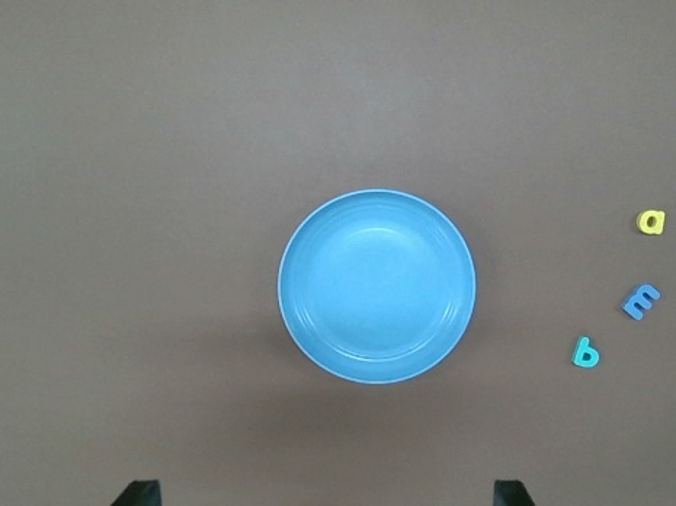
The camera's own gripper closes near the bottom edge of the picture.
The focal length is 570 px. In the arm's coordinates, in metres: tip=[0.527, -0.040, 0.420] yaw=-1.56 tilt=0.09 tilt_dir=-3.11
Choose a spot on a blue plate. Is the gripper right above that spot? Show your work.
Blue plate: at (378, 279)
Where the gripper would land: (354, 268)
Offset right in the image: about 0.025 m
Offset up in the image: about -0.012 m
Image right, in the arm's axes = (cos(yaw), sin(yaw)) = (cos(-1.56), sin(-1.56)) = (0.011, -1.000)
Image up, in the arm's axes = (-sin(yaw), cos(yaw)) = (1.000, 0.011)
Move = offset right * image right + offset up * image up = 0.025 * (0.011, -1.000) + (-0.012) * (1.000, 0.011) = (-0.012, -0.025) m
Goal = tip + move = (0.527, -0.040) + (-0.012, -0.025) = (0.515, -0.065) m
Length of the move = sqrt((-0.012)^2 + (-0.025)^2) = 0.028 m
Lined up (within 0.02 m)? 0.028 >= 0.02, so no
